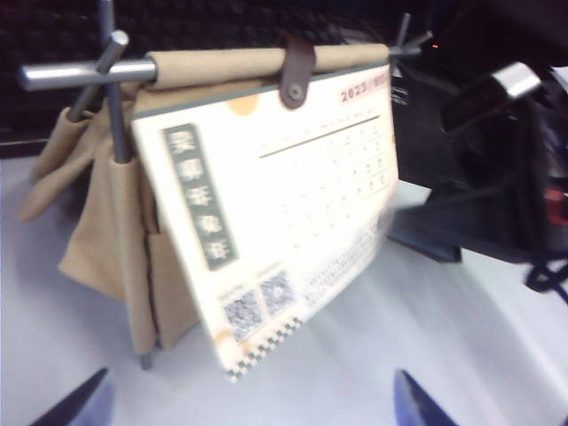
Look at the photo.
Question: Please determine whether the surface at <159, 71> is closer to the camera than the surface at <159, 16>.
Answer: yes

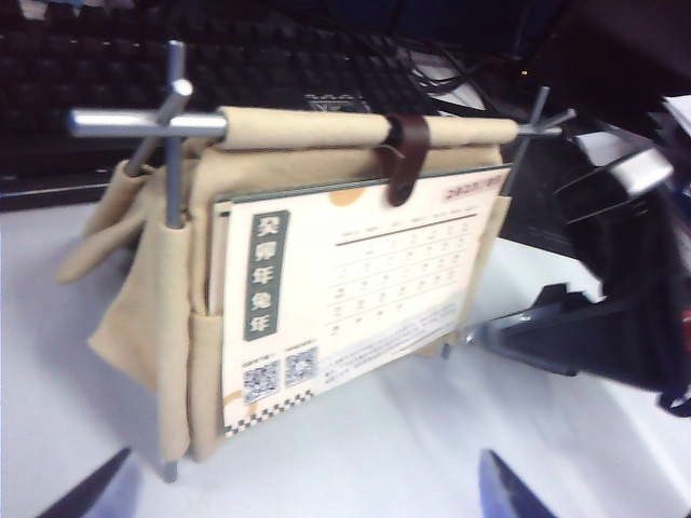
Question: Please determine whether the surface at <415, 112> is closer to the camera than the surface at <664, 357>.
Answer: no

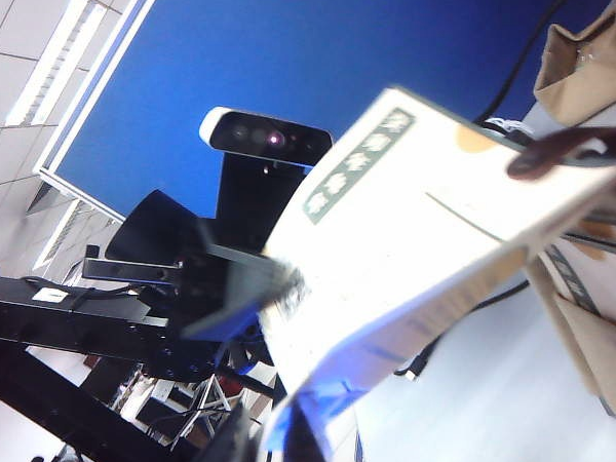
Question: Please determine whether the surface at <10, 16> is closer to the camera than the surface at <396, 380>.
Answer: no

